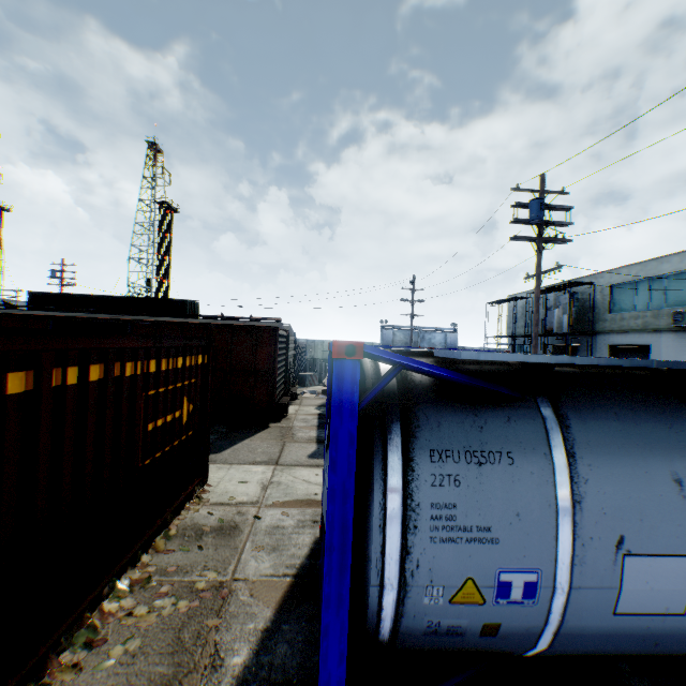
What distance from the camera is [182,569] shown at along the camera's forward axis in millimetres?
4418

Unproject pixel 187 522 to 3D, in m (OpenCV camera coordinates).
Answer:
(-2.52, 2.90, 5.54)

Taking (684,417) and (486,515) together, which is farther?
(684,417)

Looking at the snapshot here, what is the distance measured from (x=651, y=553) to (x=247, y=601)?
394 centimetres

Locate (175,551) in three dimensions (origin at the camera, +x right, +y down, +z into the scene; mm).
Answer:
(-2338, 2906, 4781)

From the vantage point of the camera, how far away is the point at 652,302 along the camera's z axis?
24.2 m

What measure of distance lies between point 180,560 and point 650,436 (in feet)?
18.0

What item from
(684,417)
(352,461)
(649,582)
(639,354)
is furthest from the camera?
(639,354)

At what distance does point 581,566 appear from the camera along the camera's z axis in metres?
2.63

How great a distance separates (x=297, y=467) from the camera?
8.17 metres

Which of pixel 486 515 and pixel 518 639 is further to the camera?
pixel 518 639

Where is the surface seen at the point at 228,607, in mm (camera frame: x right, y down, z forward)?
(-1277, 2955, 3836)

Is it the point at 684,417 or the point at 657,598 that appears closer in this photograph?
the point at 657,598

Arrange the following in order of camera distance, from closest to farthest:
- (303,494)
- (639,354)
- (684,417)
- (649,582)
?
(649,582)
(684,417)
(303,494)
(639,354)

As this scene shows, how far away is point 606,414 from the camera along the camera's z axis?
292cm

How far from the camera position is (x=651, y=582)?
2672 mm

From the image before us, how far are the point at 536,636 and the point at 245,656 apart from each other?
2.60 m

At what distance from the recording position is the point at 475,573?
259 cm

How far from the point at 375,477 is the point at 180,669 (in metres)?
2.62

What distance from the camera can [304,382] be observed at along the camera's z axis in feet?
75.3

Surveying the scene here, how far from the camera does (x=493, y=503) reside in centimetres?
261

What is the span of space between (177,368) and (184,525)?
2.50 m

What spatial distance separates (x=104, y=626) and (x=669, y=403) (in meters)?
5.85
